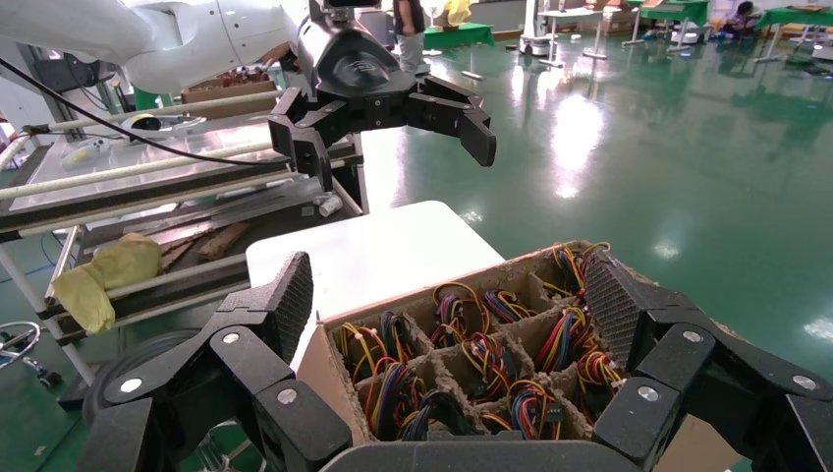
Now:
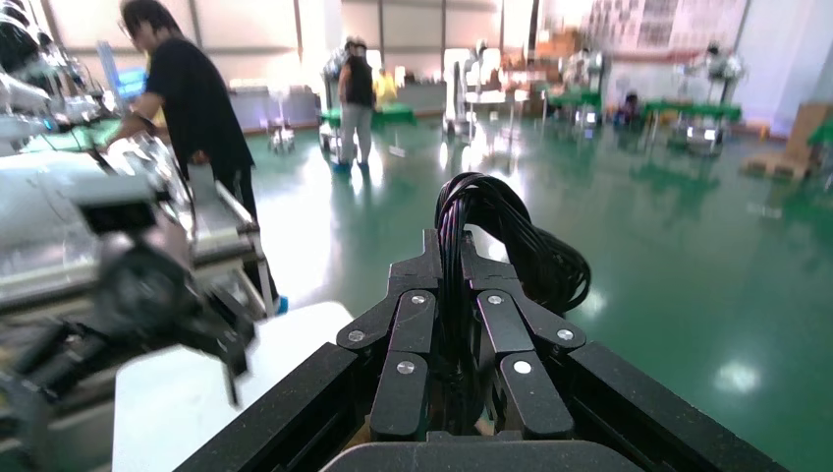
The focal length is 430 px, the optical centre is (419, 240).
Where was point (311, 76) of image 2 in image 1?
out of view
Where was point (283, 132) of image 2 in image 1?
hidden
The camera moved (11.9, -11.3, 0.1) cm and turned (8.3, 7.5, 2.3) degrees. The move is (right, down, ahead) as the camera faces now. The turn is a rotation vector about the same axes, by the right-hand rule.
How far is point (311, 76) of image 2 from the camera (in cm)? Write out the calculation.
In image 1: out of view, so can't triangulate
Depth ~ 513.7 cm
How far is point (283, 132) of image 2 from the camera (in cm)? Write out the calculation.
In image 1: hidden, so can't triangulate
Depth ~ 503.5 cm
